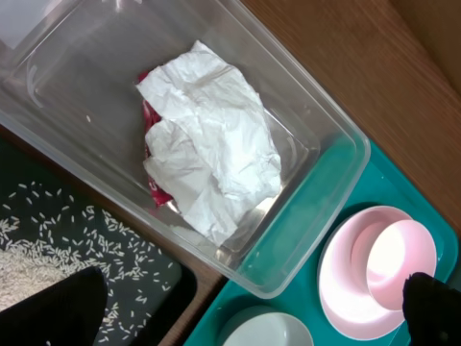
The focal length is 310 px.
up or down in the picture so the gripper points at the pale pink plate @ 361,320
down

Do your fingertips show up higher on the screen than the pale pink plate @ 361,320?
yep

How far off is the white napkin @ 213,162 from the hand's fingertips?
219 millimetres

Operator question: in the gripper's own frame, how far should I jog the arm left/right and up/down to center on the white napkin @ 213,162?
42 millimetres left / 53 millimetres down

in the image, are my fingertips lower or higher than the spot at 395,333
higher

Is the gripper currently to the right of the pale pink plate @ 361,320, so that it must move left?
nope

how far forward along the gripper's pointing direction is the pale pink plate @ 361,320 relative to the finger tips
235 millimetres

